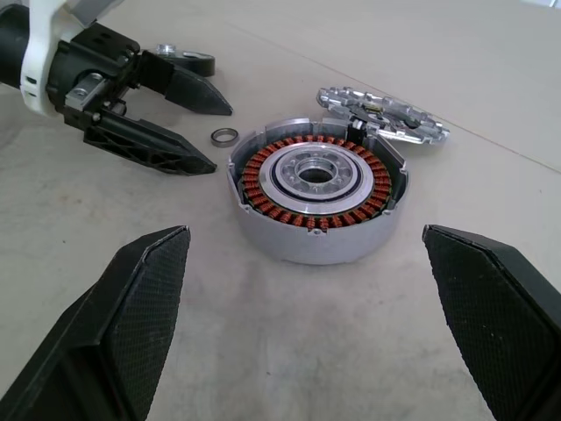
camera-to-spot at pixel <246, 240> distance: 181 mm
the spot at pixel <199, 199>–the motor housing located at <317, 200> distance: 73 mm
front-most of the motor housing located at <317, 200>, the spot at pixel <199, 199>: The motor housing located at <317, 200>
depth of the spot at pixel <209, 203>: 200 mm
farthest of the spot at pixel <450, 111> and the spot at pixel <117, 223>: The spot at pixel <450, 111>
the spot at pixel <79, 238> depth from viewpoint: 184 mm
